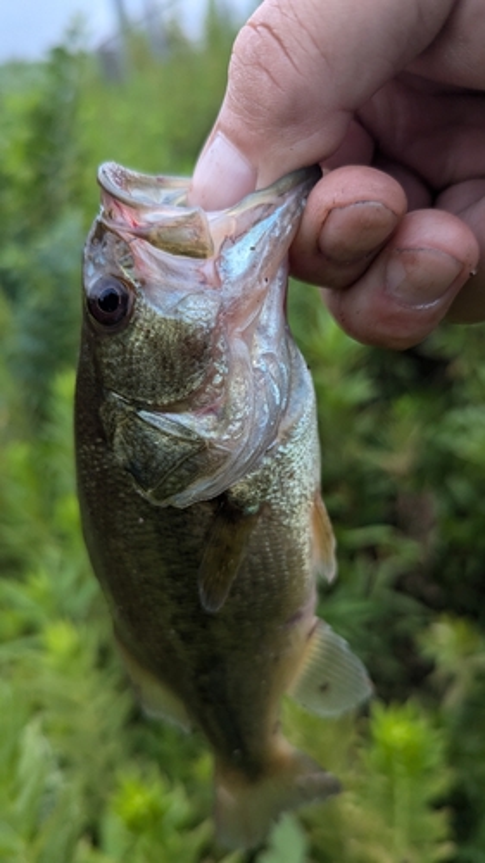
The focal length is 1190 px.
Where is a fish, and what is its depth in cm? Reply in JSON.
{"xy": [209, 484], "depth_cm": 20.0}
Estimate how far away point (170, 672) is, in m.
0.22
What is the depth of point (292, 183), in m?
0.20
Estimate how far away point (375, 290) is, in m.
0.21
